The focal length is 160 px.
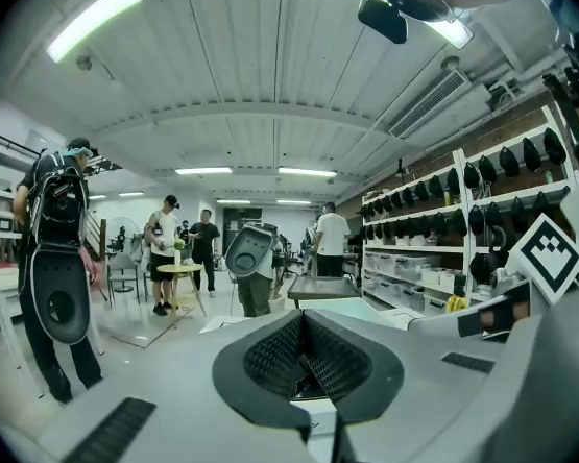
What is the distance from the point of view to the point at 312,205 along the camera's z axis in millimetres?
5609

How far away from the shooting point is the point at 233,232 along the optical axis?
5.334m

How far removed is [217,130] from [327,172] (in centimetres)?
235.8

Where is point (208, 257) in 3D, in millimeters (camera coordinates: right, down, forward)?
(-1598, 499, 2913)

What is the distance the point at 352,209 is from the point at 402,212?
8.410 feet

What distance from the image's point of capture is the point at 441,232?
4.231 feet

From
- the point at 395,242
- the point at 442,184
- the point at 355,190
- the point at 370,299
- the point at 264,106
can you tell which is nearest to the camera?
the point at 442,184

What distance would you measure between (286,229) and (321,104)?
158.36 inches

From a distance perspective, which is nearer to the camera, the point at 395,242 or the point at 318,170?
the point at 395,242

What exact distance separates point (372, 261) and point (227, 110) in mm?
3465

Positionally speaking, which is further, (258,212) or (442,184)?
(258,212)

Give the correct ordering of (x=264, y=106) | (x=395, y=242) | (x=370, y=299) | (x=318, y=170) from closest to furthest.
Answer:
(x=264, y=106), (x=395, y=242), (x=370, y=299), (x=318, y=170)

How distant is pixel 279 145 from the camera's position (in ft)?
9.830

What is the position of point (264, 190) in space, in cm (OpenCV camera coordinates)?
(-87.8, -143.2, 536.3)

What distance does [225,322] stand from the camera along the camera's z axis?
1.736 feet

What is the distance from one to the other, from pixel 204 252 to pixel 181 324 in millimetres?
1431

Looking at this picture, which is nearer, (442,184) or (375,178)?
(442,184)

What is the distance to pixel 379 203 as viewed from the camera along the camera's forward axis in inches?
100.28

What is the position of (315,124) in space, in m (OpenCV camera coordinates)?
(0.412, -1.795, 2.310)

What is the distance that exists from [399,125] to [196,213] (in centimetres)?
535.0

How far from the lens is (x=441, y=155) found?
1.700 metres

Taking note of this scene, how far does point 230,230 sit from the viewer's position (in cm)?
531.8

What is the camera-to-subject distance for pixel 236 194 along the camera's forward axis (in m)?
5.177
